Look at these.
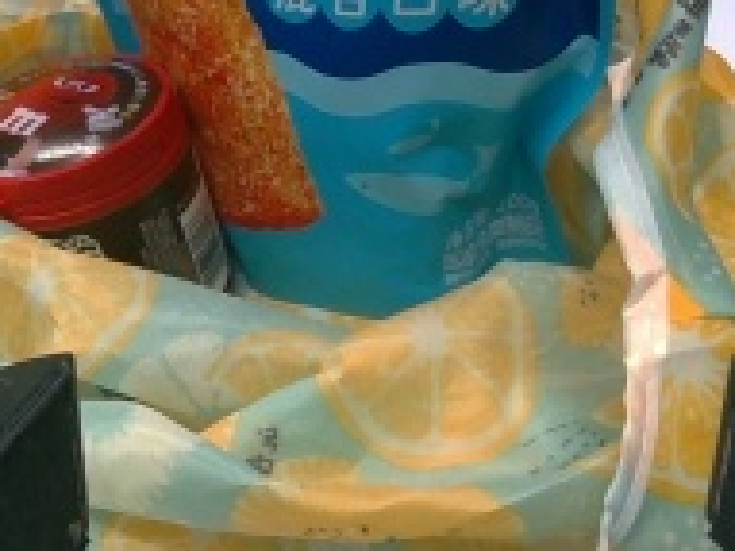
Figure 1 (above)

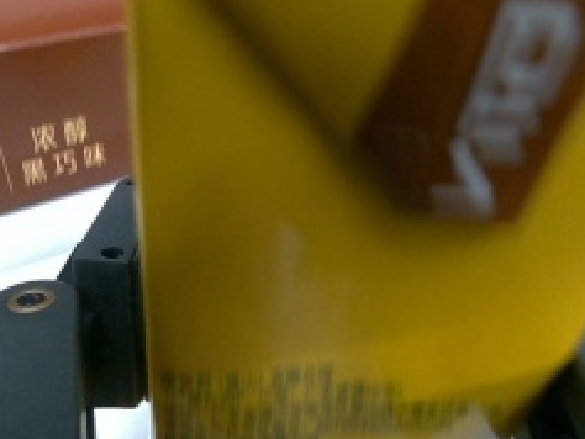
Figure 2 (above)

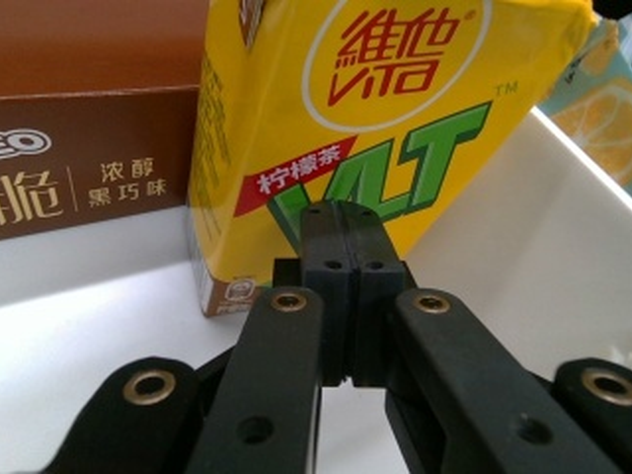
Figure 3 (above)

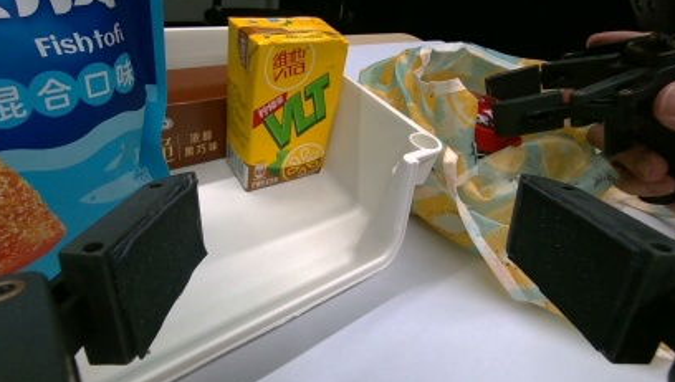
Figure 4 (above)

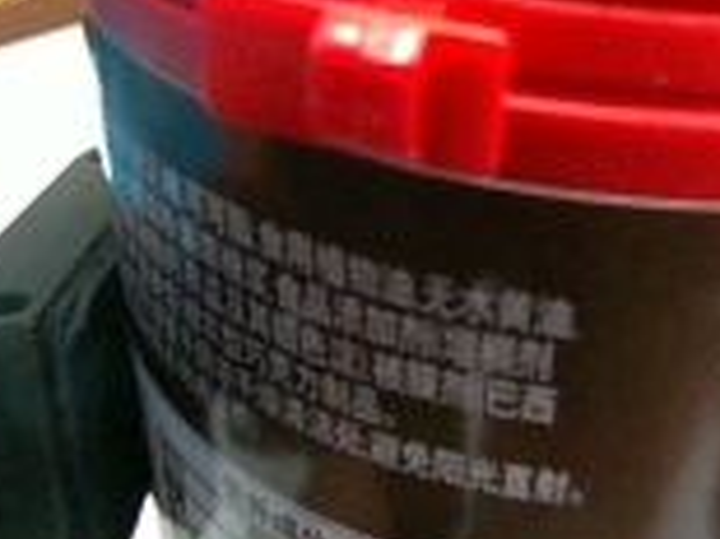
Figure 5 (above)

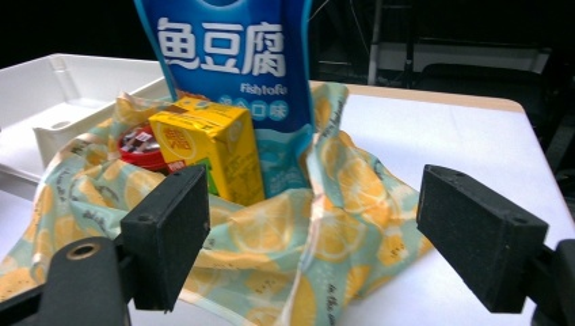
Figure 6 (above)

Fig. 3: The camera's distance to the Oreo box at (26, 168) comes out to 11.2 centimeters.
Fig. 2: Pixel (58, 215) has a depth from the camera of 15.6 centimeters.
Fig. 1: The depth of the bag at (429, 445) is 16.5 centimeters.
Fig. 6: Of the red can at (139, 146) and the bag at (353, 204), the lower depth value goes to the bag.
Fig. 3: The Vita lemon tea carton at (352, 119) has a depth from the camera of 8.8 centimeters.
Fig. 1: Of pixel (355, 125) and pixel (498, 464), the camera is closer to pixel (498, 464).
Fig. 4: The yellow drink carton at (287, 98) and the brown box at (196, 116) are 6.7 centimeters apart.
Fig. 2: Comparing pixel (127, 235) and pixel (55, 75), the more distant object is pixel (55, 75).
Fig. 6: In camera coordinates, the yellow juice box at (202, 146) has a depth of 19.9 centimeters.
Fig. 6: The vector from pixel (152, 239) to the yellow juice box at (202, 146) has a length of 13.9 centimeters.
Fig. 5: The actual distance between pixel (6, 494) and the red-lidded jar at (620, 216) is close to 5.5 centimeters.
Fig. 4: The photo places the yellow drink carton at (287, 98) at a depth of 22.4 centimeters.
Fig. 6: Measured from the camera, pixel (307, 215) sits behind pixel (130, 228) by 14.3 centimeters.
